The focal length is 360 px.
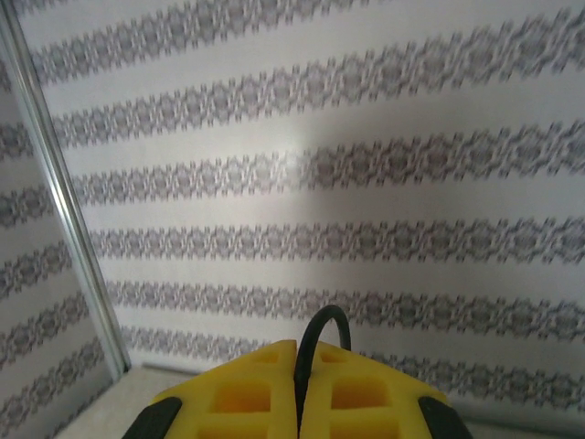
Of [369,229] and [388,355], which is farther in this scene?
[388,355]

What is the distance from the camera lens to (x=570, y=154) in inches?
18.96

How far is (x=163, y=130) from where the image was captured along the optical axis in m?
0.71

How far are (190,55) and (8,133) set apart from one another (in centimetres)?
43.6

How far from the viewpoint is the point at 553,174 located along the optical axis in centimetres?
49.7

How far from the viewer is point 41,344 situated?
2.610 feet

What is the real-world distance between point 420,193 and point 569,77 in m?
0.24

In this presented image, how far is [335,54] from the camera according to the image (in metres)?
0.55

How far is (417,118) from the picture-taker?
538 mm

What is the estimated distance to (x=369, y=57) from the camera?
536mm

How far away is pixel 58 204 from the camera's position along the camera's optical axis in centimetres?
82.8

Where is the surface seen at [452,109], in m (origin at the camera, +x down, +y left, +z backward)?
(-0.165, -0.231, -0.518)

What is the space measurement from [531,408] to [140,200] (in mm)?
850

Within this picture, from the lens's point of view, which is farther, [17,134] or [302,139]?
[17,134]

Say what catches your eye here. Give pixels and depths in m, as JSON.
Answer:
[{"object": "striped patterned wall", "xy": [366, 165], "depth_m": 0.588}]

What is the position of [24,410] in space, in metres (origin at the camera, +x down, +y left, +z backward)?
(0.398, 0.573, -0.760)

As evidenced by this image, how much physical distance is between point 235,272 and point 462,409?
1.670ft

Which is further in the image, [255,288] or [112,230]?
[112,230]
